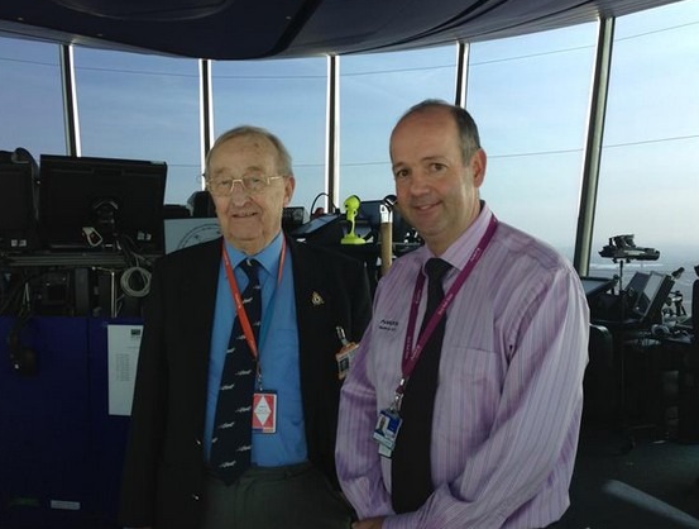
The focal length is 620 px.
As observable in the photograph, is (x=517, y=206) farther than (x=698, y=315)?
Yes

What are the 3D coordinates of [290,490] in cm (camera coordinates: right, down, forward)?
(-14, 53, 146)

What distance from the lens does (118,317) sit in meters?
2.41

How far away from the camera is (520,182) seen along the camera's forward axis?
22.1ft

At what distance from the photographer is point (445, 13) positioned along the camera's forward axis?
754 cm

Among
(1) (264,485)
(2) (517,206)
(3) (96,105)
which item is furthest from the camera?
(3) (96,105)

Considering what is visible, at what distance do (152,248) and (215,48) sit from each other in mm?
6898

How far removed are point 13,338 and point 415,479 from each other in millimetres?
1772

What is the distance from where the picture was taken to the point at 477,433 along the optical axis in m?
1.15

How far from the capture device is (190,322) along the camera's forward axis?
4.92 feet

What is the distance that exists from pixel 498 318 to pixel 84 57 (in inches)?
336

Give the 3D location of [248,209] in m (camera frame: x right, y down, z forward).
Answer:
(-0.25, -0.14, 1.55)

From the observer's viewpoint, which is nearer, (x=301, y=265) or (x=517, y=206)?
(x=301, y=265)

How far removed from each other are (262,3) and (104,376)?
5971mm

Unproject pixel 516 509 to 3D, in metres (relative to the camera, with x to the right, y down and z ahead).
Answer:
(0.30, 0.44, 1.11)

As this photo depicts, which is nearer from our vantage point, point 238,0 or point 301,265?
point 301,265

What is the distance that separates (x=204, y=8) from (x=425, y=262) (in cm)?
709

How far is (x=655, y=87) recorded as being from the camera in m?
5.64

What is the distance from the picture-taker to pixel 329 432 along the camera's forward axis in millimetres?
1501

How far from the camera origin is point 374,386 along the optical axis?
1.35 m

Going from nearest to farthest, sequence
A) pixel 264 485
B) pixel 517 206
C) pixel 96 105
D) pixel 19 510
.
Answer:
pixel 264 485 < pixel 19 510 < pixel 517 206 < pixel 96 105

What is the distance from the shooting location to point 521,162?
6.64m

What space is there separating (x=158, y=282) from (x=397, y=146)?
710mm
